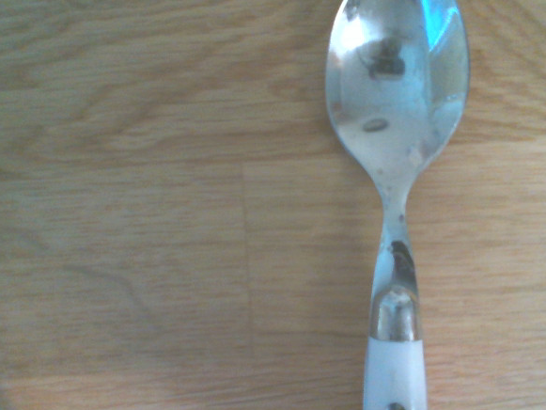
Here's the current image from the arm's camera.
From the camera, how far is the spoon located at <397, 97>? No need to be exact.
6 inches
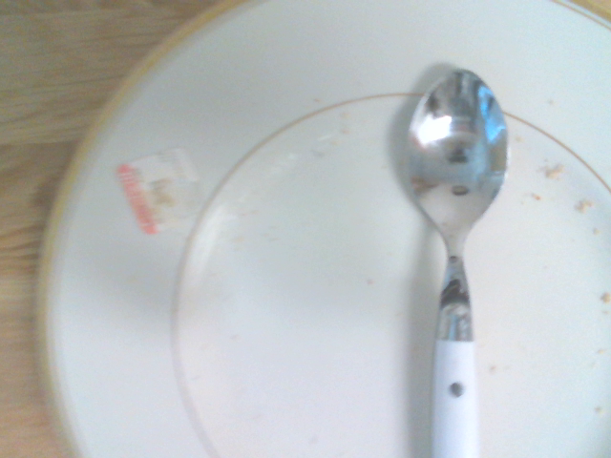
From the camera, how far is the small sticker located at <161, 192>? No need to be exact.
9 inches
